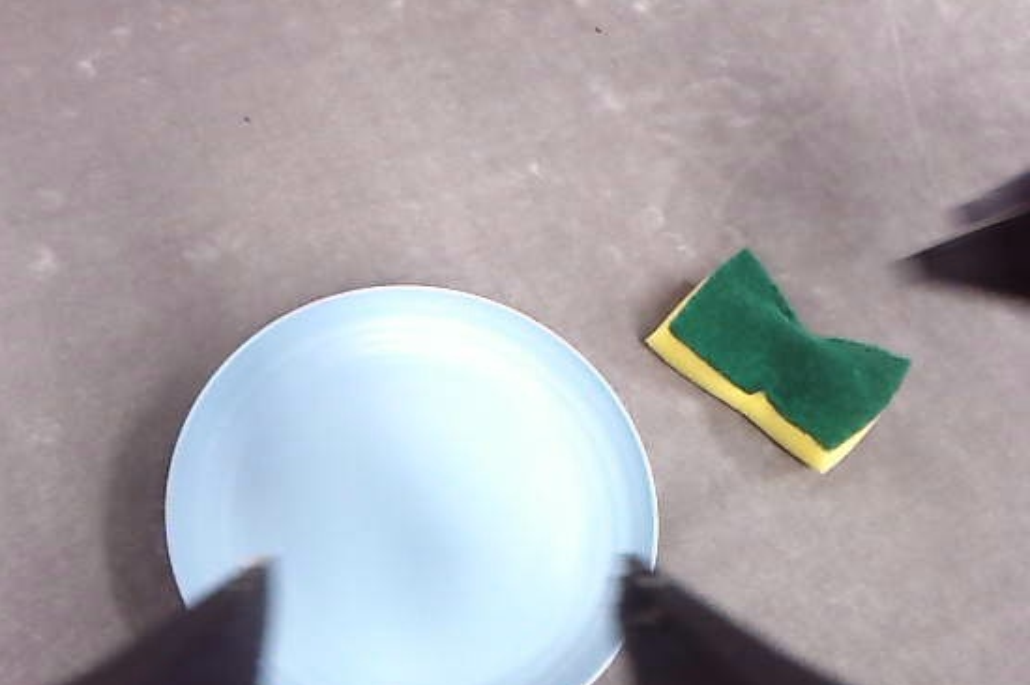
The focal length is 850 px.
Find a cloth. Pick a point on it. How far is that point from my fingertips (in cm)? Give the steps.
Where the fingertips would meet: pixel (444, 584), depth ≈ 13.3 cm
Cloth: pixel (781, 358), depth ≈ 39.4 cm
Ahead = object depth - fingertip depth = 39.4 - 13.3 = 26.1 cm
Right of the fingertips ≈ 15.6 cm
Down from the fingertips ≈ -5.2 cm
Straight-line distance = √(ahead² + right² + down²) = √(26.1² + 15.6² + (-5.2)²) = 30.8 cm
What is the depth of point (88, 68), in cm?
45.6
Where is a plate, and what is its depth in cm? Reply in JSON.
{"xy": [412, 515], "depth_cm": 36.5}
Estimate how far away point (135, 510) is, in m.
0.356
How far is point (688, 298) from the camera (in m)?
0.406
